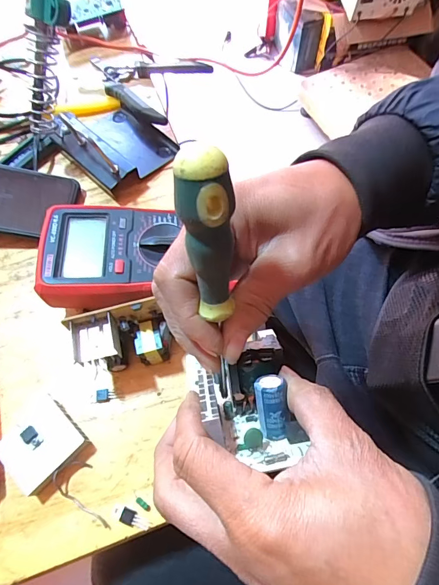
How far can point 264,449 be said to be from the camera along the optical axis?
20.4cm

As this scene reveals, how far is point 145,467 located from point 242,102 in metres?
1.230

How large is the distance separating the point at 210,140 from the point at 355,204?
1.239 m

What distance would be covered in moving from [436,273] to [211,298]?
11.82 inches

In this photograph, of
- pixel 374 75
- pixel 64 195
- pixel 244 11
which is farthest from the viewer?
pixel 244 11

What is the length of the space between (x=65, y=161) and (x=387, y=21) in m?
1.212

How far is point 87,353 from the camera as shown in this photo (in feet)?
0.923

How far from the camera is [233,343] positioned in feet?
0.655

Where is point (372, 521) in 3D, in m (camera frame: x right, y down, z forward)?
(0.059, 0.089, 0.143)

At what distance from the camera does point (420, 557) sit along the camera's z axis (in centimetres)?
13.7

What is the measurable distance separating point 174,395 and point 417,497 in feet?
0.655

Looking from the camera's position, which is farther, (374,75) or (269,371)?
(374,75)

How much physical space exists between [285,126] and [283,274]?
1221 mm

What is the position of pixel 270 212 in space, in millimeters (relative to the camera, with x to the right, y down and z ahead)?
(25, -39, 182)

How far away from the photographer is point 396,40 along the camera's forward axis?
47.45 inches

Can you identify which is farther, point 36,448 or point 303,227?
point 36,448

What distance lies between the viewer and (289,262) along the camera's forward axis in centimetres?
18.5

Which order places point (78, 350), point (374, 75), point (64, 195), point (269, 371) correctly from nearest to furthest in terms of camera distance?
point (269, 371)
point (78, 350)
point (64, 195)
point (374, 75)

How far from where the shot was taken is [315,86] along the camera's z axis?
114.9cm

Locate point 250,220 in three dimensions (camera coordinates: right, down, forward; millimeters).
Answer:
(16, -35, 183)

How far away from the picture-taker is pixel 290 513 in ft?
0.483

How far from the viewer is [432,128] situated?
0.222 metres

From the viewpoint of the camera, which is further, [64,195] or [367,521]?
[64,195]
